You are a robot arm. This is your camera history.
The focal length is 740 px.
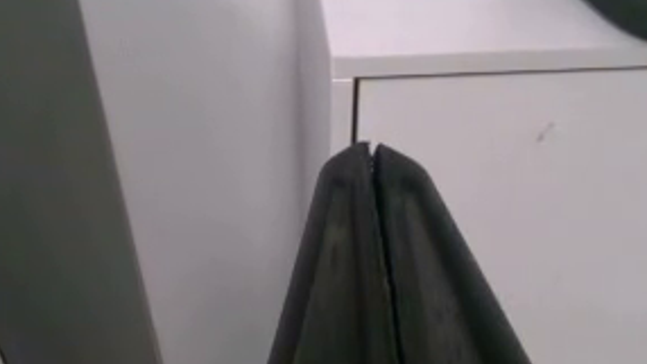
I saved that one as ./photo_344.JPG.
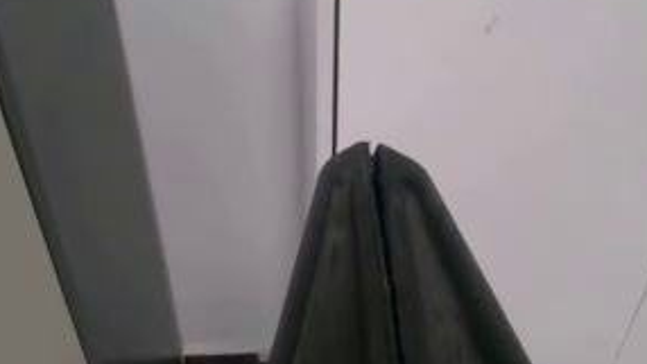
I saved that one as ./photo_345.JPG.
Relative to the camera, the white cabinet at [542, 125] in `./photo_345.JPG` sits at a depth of 45.8 centimeters.
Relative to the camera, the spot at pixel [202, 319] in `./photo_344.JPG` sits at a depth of 79.7 centimeters.
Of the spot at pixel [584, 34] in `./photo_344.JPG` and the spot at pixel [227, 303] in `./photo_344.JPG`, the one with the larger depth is the spot at pixel [227, 303] in `./photo_344.JPG`.
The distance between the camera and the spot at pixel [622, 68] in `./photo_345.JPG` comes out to 44.0 centimeters.
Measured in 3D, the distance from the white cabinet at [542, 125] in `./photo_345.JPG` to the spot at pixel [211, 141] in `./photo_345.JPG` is 39.2 centimeters.
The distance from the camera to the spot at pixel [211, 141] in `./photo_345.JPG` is 75.9 centimeters.
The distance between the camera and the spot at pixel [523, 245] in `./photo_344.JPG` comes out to 40.4 centimeters.
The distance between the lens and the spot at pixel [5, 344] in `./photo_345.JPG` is 53.2 centimeters.
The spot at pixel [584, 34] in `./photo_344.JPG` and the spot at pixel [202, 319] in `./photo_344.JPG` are 56.0 centimeters apart.
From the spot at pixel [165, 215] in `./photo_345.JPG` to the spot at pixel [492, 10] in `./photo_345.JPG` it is 50.2 centimeters.
